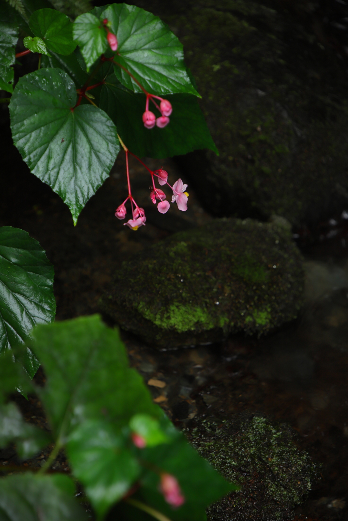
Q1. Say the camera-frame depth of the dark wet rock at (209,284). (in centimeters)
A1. 74.6 cm

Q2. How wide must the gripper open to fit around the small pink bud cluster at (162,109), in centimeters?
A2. 2.4 cm

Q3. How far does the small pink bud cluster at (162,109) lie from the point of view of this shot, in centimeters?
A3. 37.6 cm

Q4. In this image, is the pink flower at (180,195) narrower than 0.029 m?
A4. Yes

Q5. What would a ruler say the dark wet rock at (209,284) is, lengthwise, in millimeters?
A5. 315 mm

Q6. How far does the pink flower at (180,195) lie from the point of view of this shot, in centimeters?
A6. 43.6 cm

